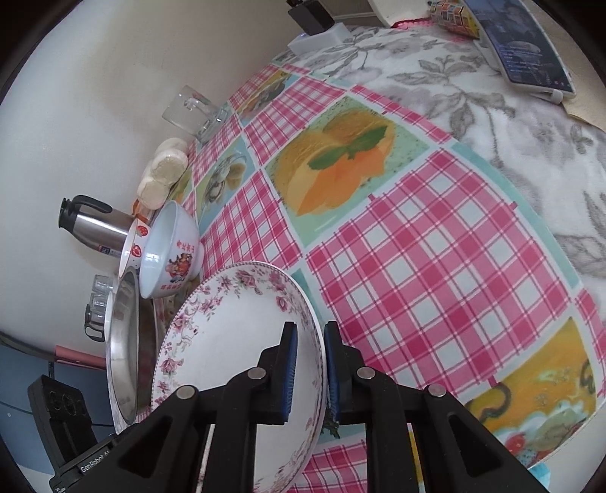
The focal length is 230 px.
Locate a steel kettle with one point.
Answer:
(95, 228)

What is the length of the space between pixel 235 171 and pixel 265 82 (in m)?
0.230

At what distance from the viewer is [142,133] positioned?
0.416 meters

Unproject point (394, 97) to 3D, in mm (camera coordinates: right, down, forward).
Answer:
(75, -145, 150)

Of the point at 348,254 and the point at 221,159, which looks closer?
the point at 348,254

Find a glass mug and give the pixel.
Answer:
(193, 110)

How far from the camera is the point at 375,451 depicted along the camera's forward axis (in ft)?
0.145

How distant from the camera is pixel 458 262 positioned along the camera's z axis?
100mm

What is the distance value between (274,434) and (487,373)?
0.128 meters

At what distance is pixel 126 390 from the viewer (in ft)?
0.849

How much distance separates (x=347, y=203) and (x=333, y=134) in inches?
3.03

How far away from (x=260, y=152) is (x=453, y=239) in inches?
8.80

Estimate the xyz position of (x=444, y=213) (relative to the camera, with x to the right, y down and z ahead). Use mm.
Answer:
(75, -30, 110)

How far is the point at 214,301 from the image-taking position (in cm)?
18.9

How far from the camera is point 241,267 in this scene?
165mm

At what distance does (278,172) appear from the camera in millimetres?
205

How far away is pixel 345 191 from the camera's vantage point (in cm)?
15.4

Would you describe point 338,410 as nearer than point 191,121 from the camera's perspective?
Yes

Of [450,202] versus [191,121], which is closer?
[450,202]

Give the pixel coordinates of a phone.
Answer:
(519, 46)
